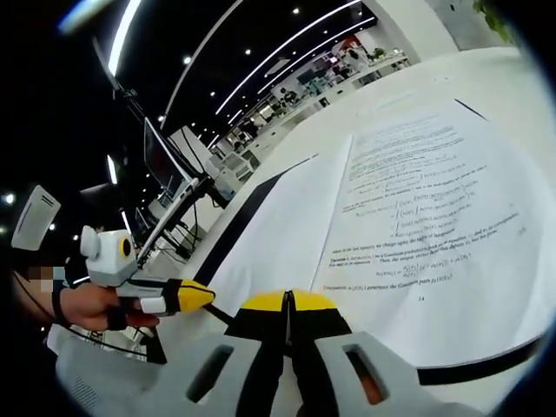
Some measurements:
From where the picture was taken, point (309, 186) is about 251 mm away.
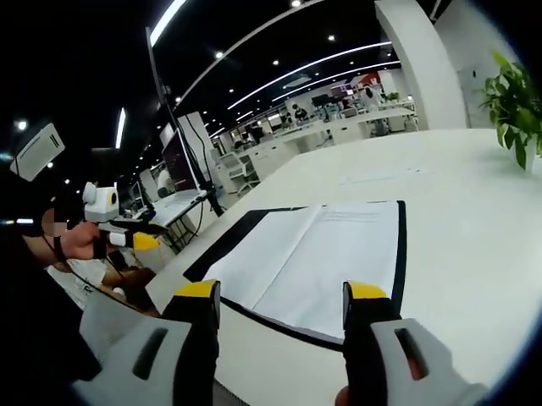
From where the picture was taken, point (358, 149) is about 797 mm away.
